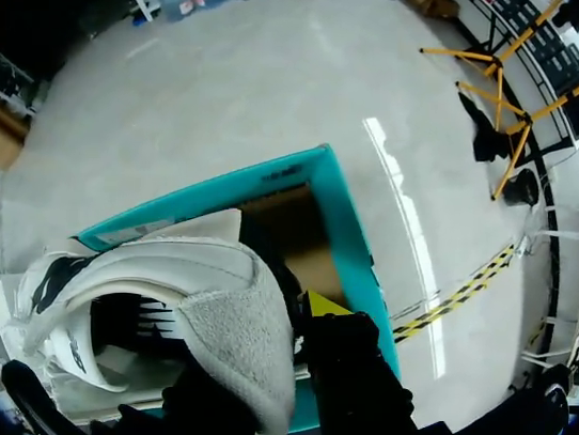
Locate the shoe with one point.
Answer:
[159,291]

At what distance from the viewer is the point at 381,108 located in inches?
46.40

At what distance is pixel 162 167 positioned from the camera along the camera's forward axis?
1.128 meters

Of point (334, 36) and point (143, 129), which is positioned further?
point (334, 36)

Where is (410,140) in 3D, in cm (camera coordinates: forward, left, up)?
(116.4, -72.8, 45.8)

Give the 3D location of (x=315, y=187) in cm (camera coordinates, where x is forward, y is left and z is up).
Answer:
(30.0, -3.5, 4.0)

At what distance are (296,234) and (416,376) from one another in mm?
1499

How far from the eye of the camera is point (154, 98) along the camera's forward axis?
46.00 inches

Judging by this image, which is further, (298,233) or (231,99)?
(231,99)

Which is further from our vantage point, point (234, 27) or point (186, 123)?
point (234, 27)

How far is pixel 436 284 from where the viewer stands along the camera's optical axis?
1.094 meters

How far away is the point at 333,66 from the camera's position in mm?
1201

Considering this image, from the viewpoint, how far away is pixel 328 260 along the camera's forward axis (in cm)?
32.7

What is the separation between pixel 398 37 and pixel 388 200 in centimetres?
142.7

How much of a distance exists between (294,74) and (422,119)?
86.8cm

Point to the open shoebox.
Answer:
[342,227]

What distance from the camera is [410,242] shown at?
3.652ft

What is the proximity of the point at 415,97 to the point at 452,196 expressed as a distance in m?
0.695

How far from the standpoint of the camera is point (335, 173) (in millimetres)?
195
